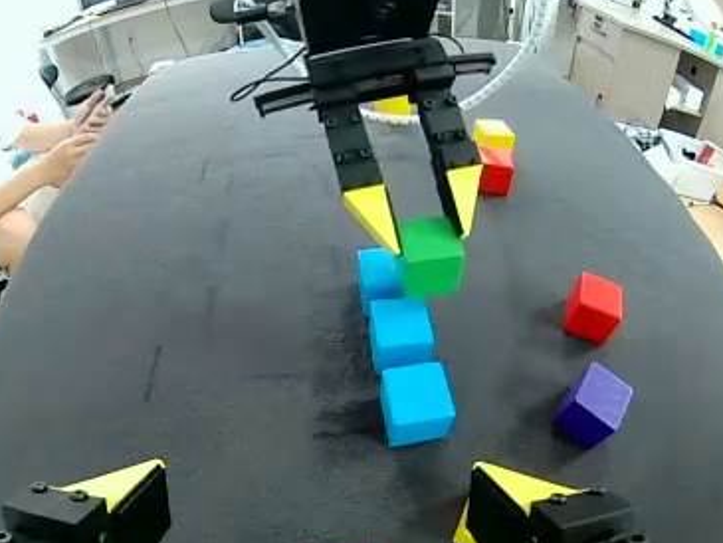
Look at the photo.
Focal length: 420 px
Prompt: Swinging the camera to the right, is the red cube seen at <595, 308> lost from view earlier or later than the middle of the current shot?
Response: later

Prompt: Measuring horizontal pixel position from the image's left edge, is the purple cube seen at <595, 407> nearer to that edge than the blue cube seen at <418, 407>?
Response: no

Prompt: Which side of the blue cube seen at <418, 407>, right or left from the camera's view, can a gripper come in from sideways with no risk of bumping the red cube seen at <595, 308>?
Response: left

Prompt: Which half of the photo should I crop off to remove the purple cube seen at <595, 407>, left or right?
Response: right

